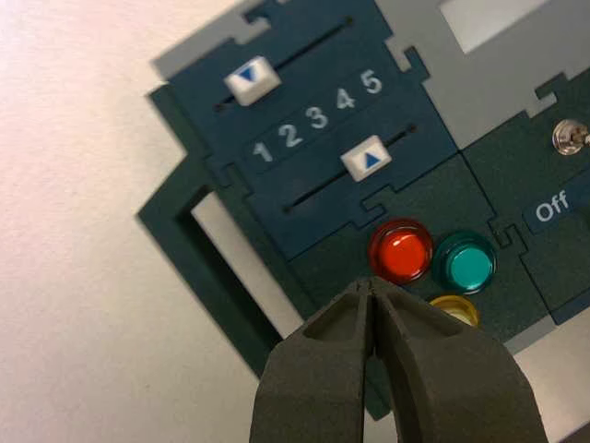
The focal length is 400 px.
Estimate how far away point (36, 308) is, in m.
0.28
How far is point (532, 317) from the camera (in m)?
0.21
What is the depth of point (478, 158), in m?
0.19
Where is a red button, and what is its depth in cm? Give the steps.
Location: (401, 253)
Edge pixels: (369, 243), (432, 258)
Size in the image = √((432 - 369)² + (258 - 243)²) = 65 px
Physical size ≈ 3.1 cm
Distance from the camera = focal length × physical size / size in the image = 400 × 3.1 / 65 = 19.1 cm
